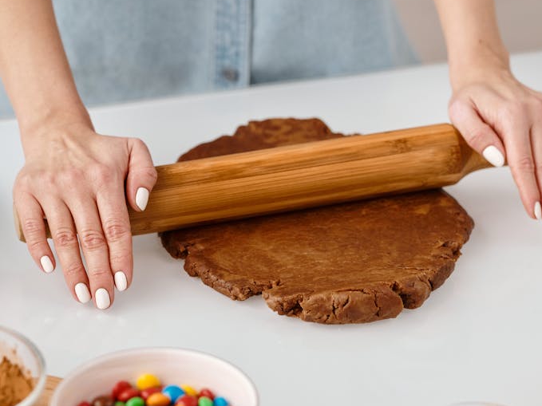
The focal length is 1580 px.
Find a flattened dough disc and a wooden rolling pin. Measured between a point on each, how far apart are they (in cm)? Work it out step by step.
Flattened dough disc: pixel (325, 245), depth ~ 122.2 cm
Wooden rolling pin: pixel (306, 175), depth ~ 124.4 cm
Difference in the image plane ~ 5.6 cm
Depth difference = 124.4 - 122.2 = 2.2 cm
Straight-line distance = sqrt(difference in the image plane**2 + depth difference**2) = sqrt(5.6**2 + 2.2**2) = 6.0 cm
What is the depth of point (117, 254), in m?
1.170
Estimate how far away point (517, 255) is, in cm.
123.7
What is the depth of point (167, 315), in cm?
116.4
